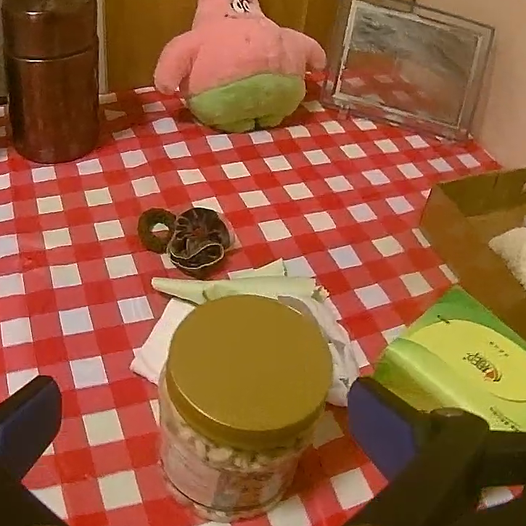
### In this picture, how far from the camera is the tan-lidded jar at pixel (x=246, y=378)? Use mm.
280 mm

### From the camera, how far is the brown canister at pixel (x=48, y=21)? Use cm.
50.9 cm

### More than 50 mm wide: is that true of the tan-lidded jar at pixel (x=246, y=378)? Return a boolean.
true

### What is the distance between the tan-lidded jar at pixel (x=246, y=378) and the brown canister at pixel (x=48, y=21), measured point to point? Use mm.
424 mm

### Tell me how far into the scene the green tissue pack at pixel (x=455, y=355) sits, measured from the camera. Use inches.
13.7 in

